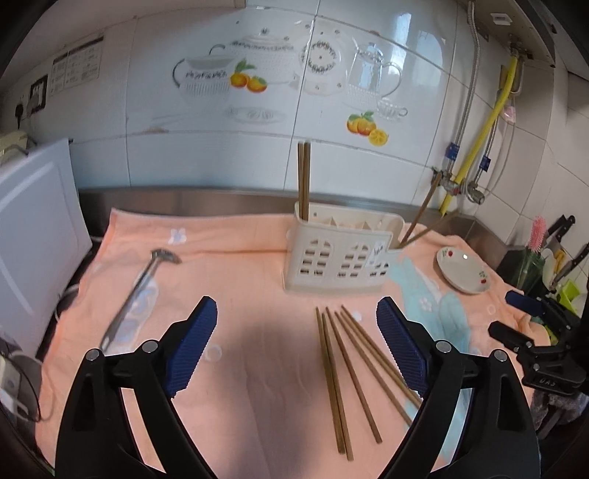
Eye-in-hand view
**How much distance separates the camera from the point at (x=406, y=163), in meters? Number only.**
0.462

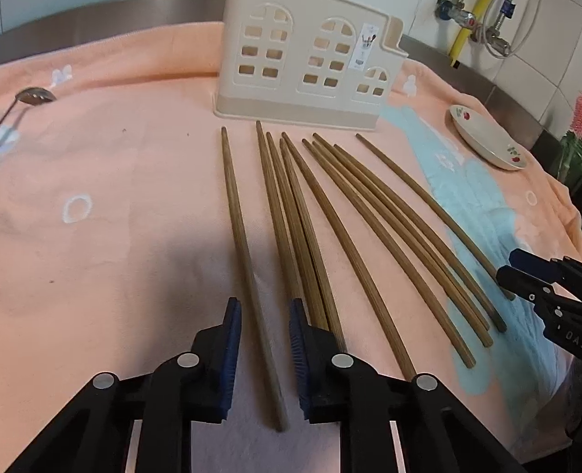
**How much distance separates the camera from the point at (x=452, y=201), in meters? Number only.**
0.272

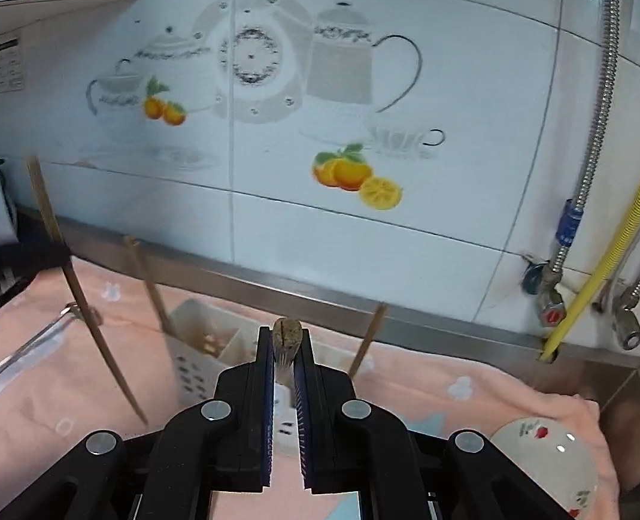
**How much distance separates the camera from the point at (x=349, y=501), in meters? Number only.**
0.351

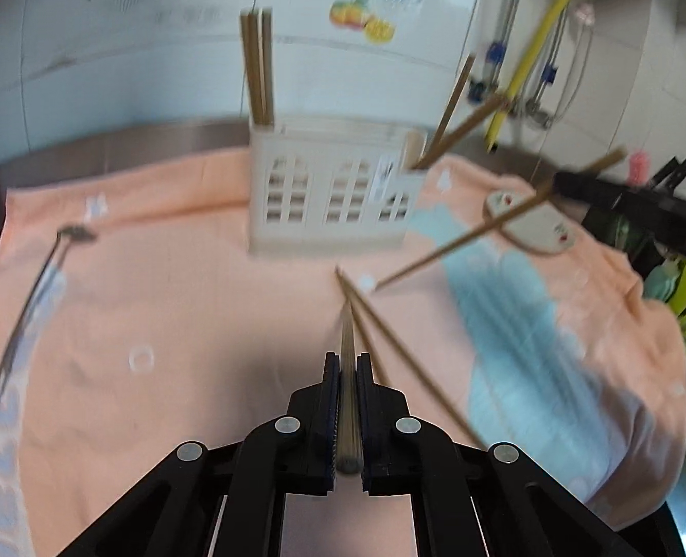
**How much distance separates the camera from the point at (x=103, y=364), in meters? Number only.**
0.203

